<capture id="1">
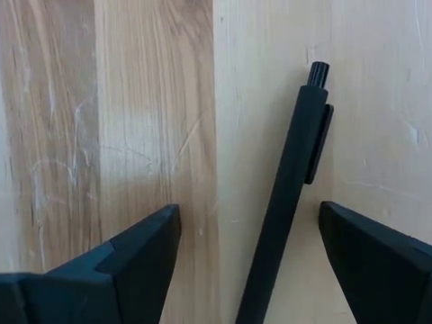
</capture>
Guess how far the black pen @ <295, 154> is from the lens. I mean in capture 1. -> 10.0 cm
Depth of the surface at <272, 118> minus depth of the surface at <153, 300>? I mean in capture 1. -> 2.8 cm
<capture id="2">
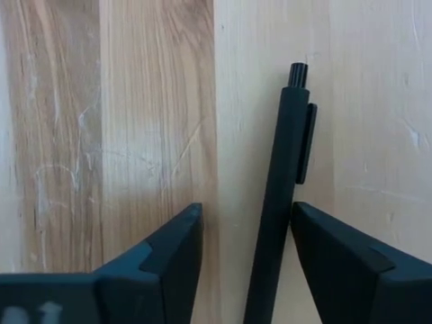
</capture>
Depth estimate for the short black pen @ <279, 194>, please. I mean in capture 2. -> 9.9 cm
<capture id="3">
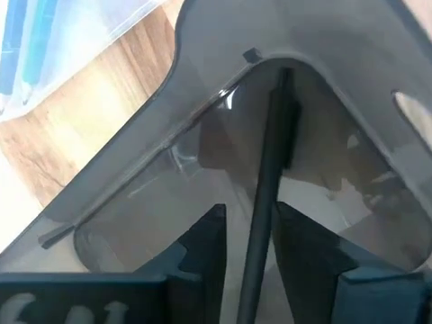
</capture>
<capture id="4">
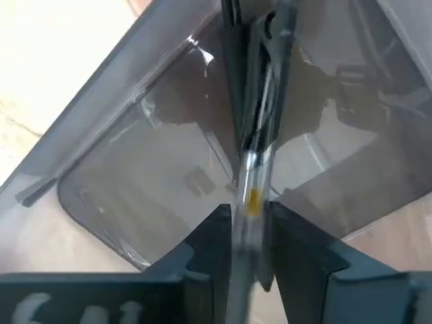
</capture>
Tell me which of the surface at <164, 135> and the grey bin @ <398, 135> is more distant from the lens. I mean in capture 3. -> the surface at <164, 135>
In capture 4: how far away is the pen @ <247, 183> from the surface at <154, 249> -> 9.3 cm
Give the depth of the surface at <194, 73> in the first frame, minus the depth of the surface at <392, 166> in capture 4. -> -2.2 cm
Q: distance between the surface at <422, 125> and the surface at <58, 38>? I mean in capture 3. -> 17.1 cm
